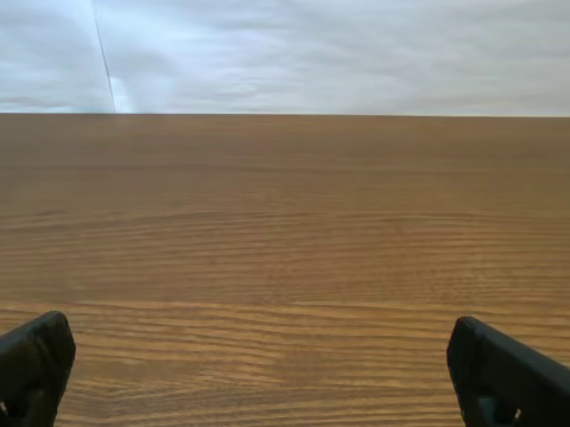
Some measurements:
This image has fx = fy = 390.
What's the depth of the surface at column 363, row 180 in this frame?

roughly 18.4 inches

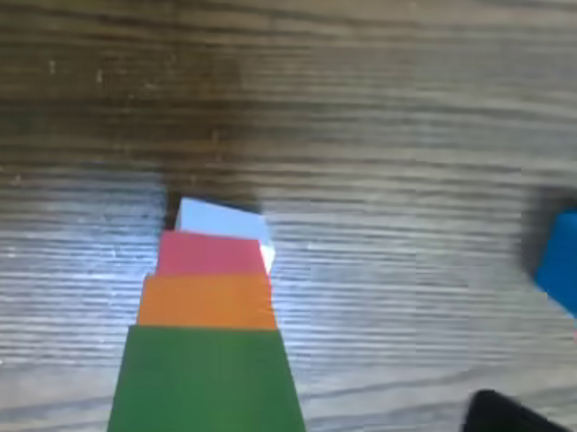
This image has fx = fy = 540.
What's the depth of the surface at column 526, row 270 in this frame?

roughly 7.5 inches

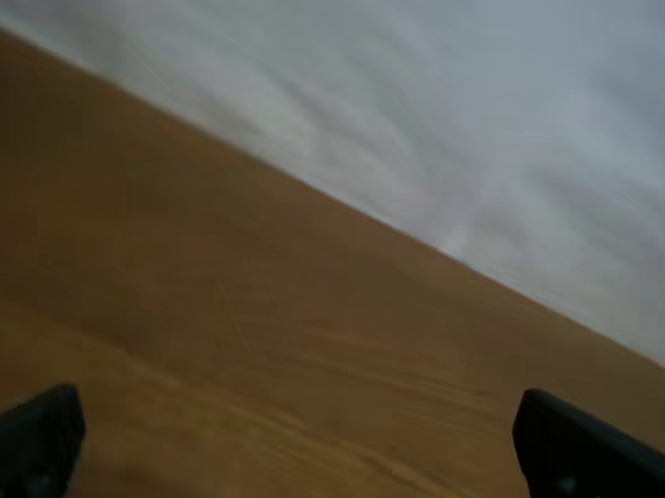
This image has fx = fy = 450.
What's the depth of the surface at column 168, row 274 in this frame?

roughly 14.9 inches

